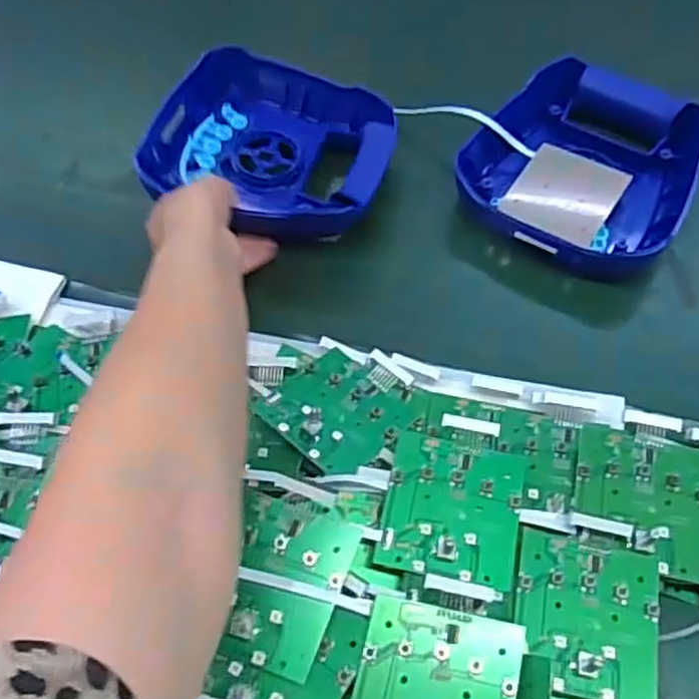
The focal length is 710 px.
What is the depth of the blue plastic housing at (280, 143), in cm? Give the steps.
Opposite edges: (157, 112), (380, 186)
Real span ≈ 18.8 cm
Span in pixels = √((380 - 157)² + (186 - 112)²) = 235 px
Depth = focal length × real span / span in pixels = 710 × 18.8 / 235 = 56.8 cm
